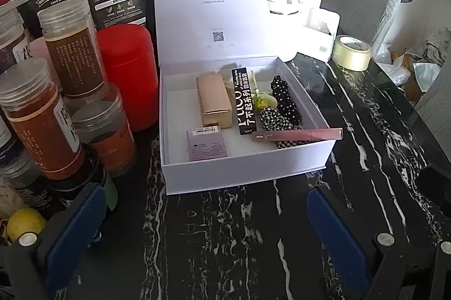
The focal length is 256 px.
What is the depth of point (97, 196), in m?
0.101
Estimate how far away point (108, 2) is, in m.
0.377
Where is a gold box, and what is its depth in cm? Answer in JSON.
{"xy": [214, 100], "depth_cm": 38.6}
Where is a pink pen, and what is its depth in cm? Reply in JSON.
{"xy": [297, 136], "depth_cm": 32.2}
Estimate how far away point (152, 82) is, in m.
0.377
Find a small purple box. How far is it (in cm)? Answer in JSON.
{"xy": [206, 145], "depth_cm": 35.1}
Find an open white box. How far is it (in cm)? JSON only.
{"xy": [247, 170], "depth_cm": 30.5}
